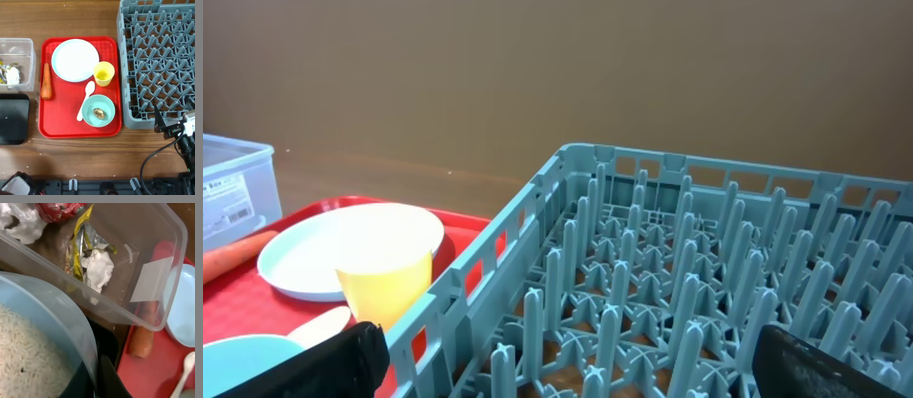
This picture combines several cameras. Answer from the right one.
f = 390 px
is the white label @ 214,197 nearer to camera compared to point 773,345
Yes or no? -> no
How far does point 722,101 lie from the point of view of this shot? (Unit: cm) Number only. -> 53.8
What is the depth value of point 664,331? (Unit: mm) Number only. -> 336
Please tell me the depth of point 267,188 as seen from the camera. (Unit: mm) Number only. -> 485
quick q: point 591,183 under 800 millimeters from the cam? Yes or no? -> yes
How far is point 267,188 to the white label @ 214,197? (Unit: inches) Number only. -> 2.4
